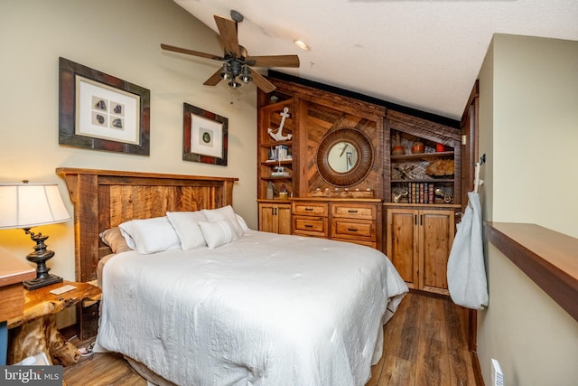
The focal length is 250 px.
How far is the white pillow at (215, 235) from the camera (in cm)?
230.7
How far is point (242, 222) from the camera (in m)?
3.02
